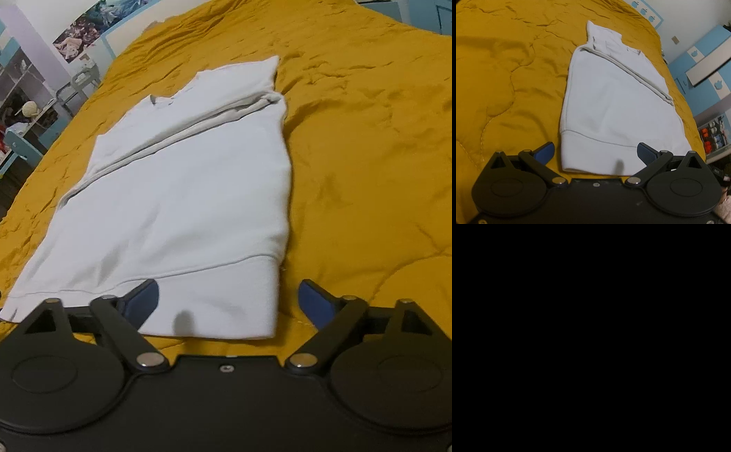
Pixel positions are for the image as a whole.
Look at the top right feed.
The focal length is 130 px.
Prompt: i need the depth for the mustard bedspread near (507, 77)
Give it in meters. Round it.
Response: I'd estimate 0.15 m.

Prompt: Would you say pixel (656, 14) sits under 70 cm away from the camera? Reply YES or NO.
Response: NO

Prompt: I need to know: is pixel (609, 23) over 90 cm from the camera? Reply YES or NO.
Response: NO

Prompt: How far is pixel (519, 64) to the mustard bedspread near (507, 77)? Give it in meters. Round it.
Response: Straight line: 0.03 m.

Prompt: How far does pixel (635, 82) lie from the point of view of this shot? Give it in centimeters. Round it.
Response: It's 39 cm away.

